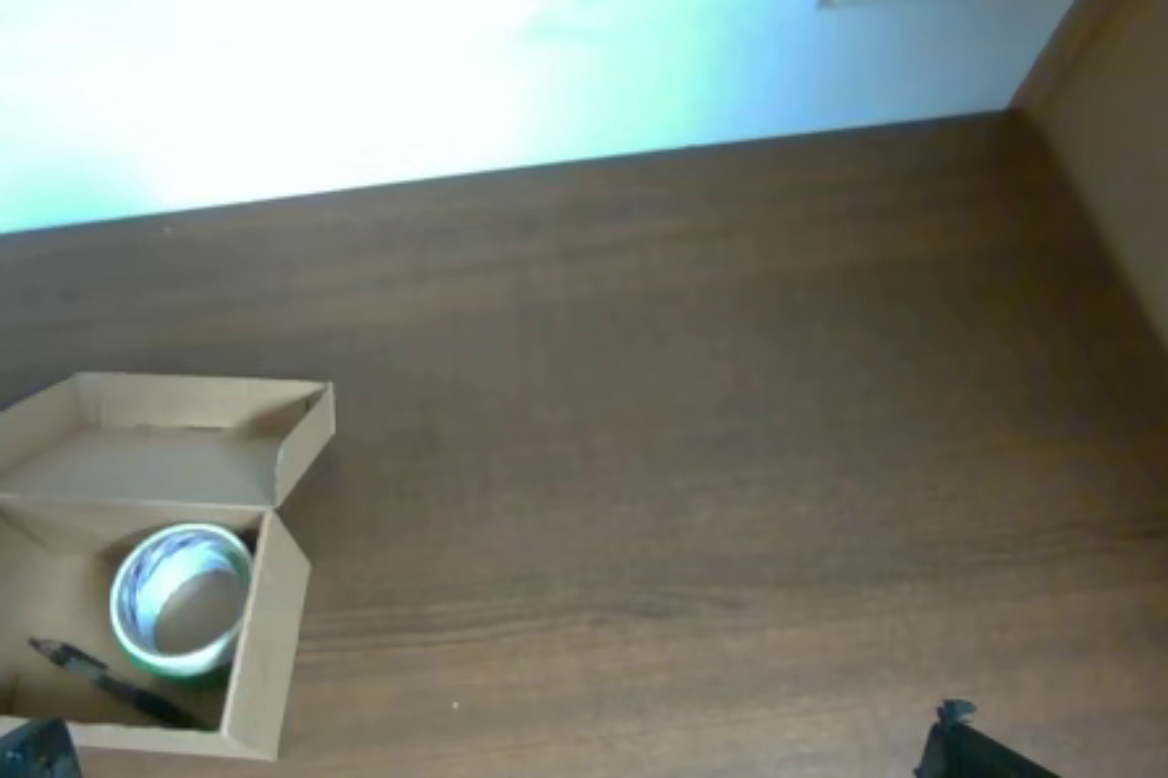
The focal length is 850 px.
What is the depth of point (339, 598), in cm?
58.6
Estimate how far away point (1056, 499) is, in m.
0.60
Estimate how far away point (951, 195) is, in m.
0.74
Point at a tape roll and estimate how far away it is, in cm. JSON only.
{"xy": [197, 548], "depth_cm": 55.3}
